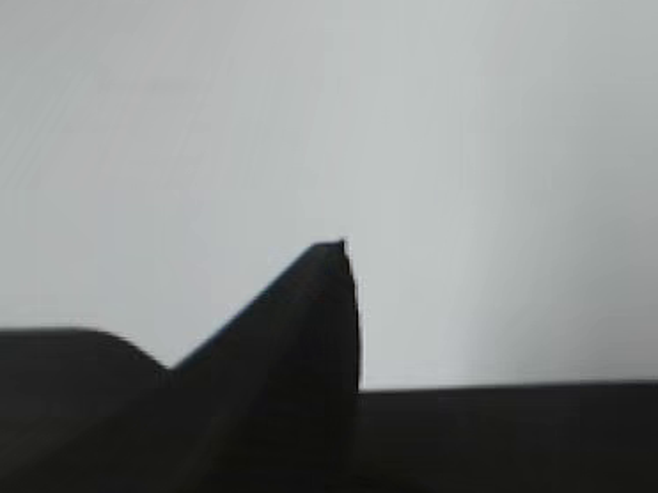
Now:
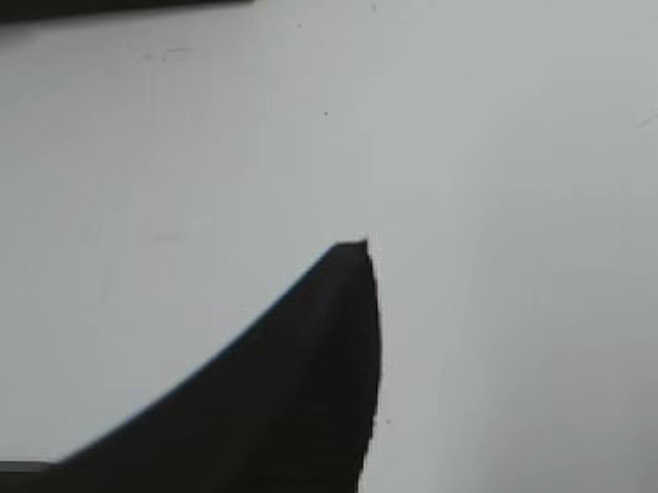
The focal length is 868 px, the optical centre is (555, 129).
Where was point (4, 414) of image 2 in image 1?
[9, 261]
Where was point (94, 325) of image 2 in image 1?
[84, 165]
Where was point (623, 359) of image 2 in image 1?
[647, 178]
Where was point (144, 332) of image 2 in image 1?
[137, 170]
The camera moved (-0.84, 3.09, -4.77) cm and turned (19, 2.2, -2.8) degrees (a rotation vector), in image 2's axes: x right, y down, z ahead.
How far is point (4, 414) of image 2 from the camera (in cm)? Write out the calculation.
In image 1: (9, 261)
Lens distortion: small
With the camera's turn undone = (9, 261) rotated by (-19, -2.2, 2.8) degrees = (-118, 559)
Shift in y = 559 - 414 = 145 px
Pixels from centre = 559 - 129 = 430 px
Depth = (focal length * move down - pixels from centre * move ahead) / shift = (868 * 3.09 - 430 * (-4.77)) / 145 = (2682.12 - (-2051.1)) / 145 = 4733.22 / 145 = 32.6 cm
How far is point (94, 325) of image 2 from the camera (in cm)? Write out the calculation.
In image 1: (84, 165)
Lens distortion: small
With the camera's turn undone = (84, 165) rotated by (-19, -2.2, 2.8) degrees = (-4, 446)
Shift in y = 446 - 325 = 121 px
Pixels from centre = 446 - 129 = 317 px
Depth = (focal length * move down - pixels from centre * move ahead) / shift = (868 * 3.09 - 317 * (-4.77)) / 121 = (2682.12 - (-1512.09)) / 121 = 4194.21 / 121 = 34.7 cm
